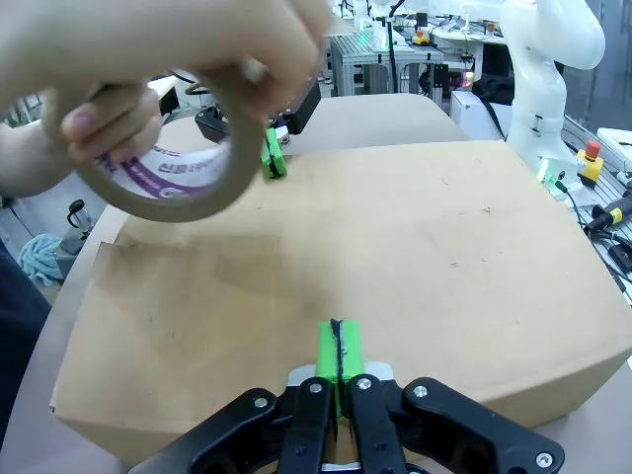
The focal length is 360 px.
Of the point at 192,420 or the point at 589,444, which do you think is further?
the point at 589,444

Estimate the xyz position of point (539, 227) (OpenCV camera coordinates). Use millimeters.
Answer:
(155, -9, 211)

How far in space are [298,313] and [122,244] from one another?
6.31 inches

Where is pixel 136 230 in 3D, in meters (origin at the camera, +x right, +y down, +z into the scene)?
(-0.139, -0.008, 0.258)

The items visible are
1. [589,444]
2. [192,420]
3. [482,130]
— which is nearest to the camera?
[192,420]

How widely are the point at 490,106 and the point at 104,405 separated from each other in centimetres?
208.8

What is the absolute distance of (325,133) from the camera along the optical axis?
596 mm

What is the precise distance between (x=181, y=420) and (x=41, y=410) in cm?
23.6

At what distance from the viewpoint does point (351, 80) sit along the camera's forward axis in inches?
76.77

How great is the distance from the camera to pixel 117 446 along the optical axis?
0.167 meters

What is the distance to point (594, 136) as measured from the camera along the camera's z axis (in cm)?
255.9

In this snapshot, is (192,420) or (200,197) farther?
(200,197)

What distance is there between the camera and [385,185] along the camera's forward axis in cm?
27.3

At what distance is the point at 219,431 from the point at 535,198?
0.893ft

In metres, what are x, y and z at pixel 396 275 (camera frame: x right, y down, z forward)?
(0.044, 0.018, 0.188)

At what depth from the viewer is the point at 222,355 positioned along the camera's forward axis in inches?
6.25

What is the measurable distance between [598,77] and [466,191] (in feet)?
11.873

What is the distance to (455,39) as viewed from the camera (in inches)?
70.43

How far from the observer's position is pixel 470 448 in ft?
0.259

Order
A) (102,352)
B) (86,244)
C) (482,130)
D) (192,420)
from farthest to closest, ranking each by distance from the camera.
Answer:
1. (482,130)
2. (86,244)
3. (102,352)
4. (192,420)

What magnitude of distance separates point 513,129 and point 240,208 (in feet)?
2.013

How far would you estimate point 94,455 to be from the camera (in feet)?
0.701

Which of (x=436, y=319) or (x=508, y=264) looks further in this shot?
(x=508, y=264)
